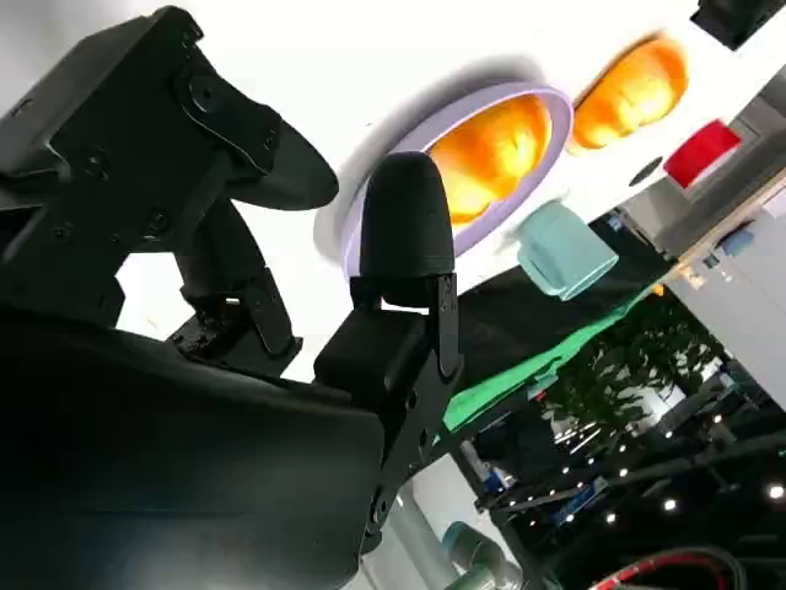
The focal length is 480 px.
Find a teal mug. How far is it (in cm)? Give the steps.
Position in the image: (563, 255)
Edges: (531, 280), (586, 225)
Apparent span = sqrt((586 - 531)**2 + (280 - 225)**2) = 78 px
True span ~ 8.7 cm
Depth = focal length * true span / apparent span = 480 * 8.7 / 78 = 53.5 cm
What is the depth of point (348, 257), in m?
0.309
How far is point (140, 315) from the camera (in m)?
0.271
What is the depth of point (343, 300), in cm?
41.6
